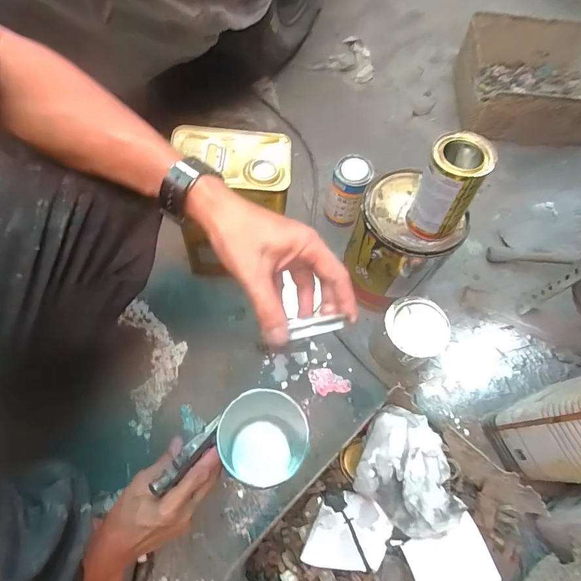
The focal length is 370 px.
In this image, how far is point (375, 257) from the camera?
56.6cm

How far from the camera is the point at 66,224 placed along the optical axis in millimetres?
342

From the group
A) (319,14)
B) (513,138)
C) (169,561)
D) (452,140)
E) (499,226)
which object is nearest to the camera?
(452,140)

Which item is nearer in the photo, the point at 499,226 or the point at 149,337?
the point at 149,337

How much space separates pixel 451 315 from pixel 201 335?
468mm

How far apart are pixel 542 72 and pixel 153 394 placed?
1206 mm

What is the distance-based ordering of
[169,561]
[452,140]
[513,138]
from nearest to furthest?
[452,140] < [169,561] < [513,138]

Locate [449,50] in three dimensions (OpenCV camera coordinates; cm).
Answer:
(43.4, -65.8, 102.5)

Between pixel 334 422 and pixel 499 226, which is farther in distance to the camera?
pixel 499 226

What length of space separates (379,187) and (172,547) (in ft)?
1.991

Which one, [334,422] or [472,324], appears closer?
[334,422]

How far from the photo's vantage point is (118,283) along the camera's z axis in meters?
0.415

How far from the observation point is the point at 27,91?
0.294 meters

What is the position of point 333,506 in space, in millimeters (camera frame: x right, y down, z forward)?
(59, 298, 518)

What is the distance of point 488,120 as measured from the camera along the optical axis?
0.876 m

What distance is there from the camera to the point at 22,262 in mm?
333

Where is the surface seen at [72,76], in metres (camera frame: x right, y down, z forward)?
(-0.175, -0.172, 0.301)

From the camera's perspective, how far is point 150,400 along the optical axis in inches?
24.13

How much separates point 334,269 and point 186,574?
0.494 meters

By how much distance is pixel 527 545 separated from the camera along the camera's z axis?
1.807 ft

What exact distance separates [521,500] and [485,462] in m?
0.066

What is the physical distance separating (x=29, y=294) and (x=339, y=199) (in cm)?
54.6

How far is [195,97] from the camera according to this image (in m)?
0.931
